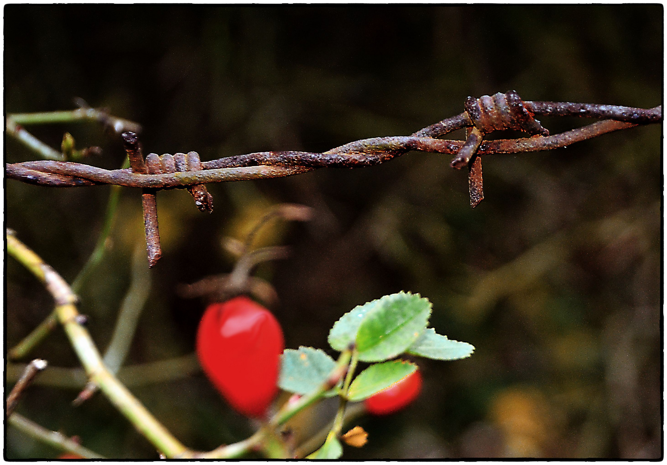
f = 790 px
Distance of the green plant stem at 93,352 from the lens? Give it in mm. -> It's 170 millimetres away.
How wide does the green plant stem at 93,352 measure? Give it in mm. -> 4 millimetres wide.
